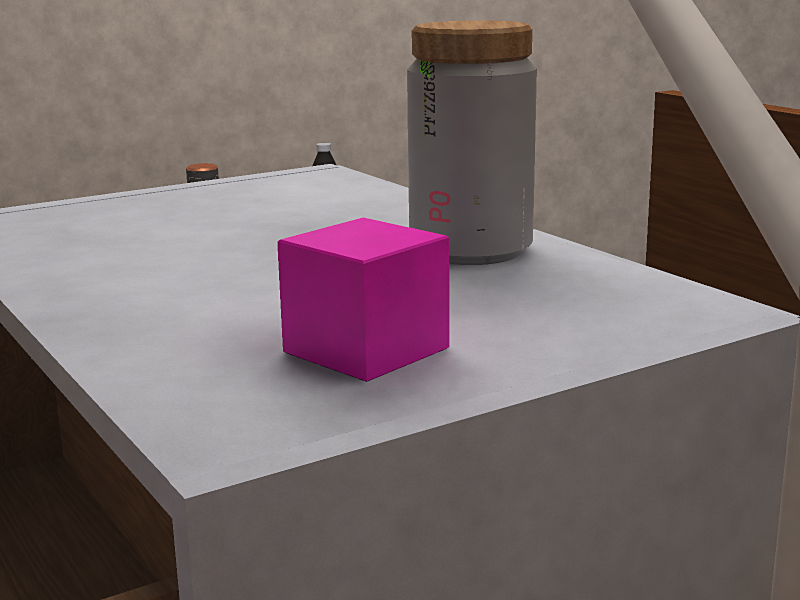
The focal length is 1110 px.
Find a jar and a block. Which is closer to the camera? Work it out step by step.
Jar: pixel (473, 137), depth ≈ 50.1 cm
Block: pixel (364, 296), depth ≈ 38.0 cm
Depths: 38.0 < 50.1
Closer to the camera: block
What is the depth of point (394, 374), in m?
0.40
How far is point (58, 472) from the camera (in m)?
0.66
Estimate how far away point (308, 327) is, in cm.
40.5
